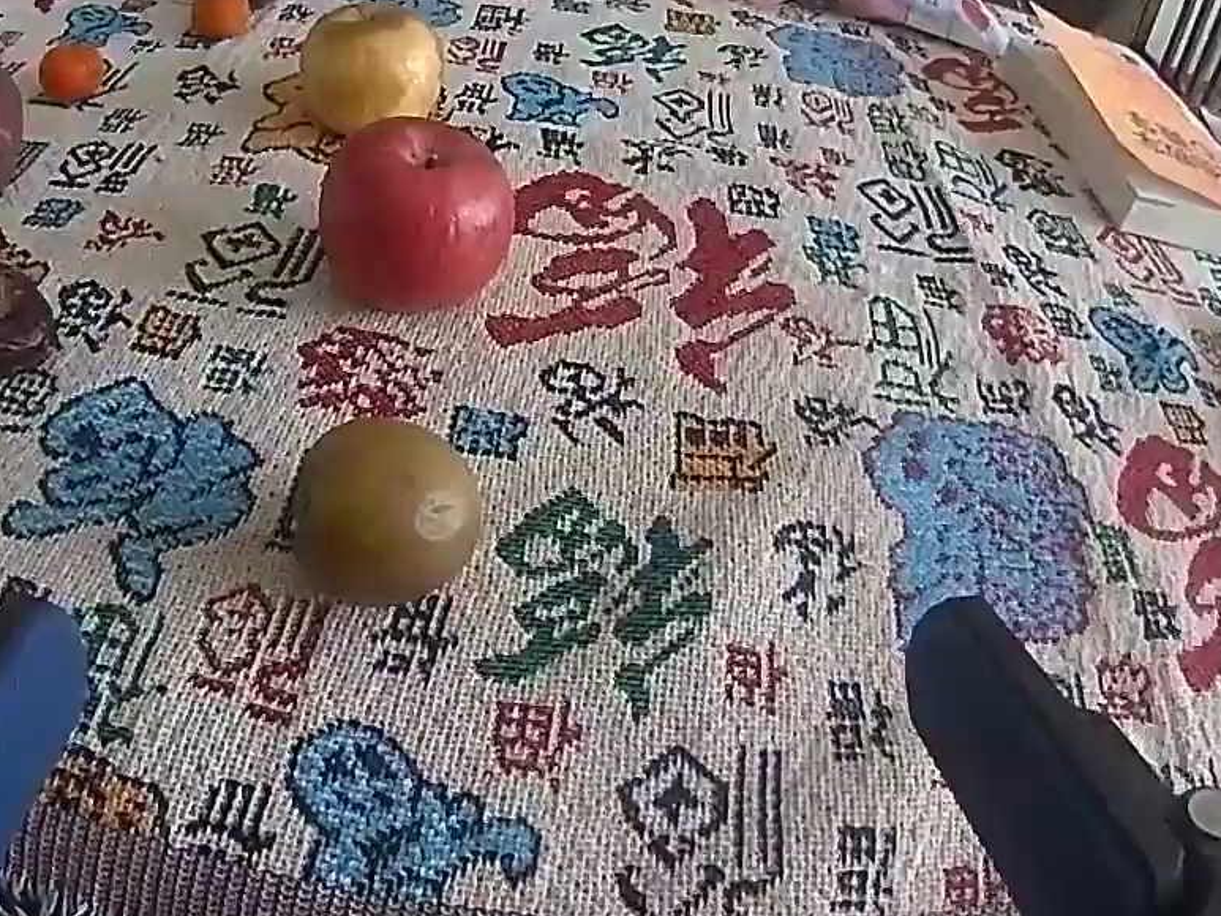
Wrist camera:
Is the breadth of the red apple at <417, 210> smaller than 8 centimeters? Return a boolean.
Answer: true
Given the brownish-green fruit at <383, 503> and the red apple at <417, 210>, return the one farther from the camera.
Answer: the red apple
I'm curious how wide the brownish-green fruit at <383, 503> is. Use centimetres. No need to be exact.
Answer: 5 centimeters
